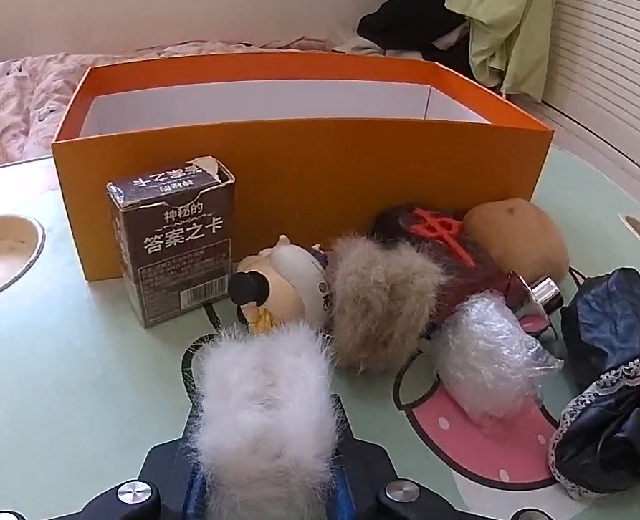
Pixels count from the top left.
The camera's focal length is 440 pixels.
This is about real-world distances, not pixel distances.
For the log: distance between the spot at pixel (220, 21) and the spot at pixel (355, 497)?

1.482 meters.

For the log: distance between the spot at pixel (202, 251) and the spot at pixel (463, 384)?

0.099 meters.

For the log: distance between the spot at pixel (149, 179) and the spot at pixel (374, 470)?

0.109 meters.

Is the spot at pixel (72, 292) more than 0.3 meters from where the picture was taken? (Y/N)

N.

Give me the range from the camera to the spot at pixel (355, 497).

0.074 meters.

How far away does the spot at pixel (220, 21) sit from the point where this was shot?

1.262 meters.

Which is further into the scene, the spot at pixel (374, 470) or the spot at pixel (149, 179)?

The spot at pixel (149, 179).

